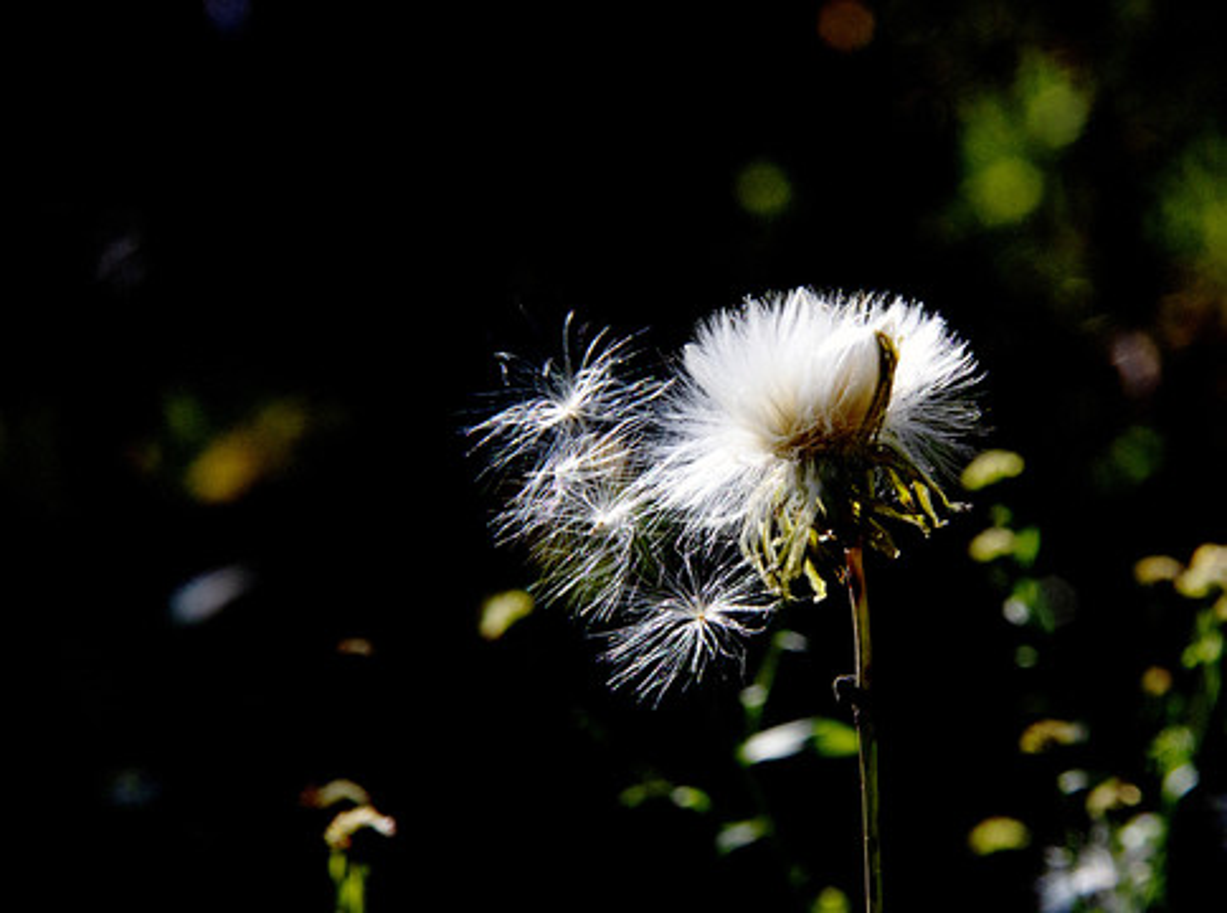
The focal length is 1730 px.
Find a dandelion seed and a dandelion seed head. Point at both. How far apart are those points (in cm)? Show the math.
Dandelion seed: at (688, 627), depth ≈ 14.9 cm
Dandelion seed head: at (812, 422), depth ≈ 13.6 cm
Gap across the image ≈ 2.0 cm
Depth gap = 14.9 - 13.6 = 1.3 cm
Distance = √(gap across the image² + depth gap²) = √(2.0² + 1.3²) = 2.4 cm
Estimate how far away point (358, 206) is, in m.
0.214
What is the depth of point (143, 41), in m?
0.201
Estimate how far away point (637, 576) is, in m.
0.152
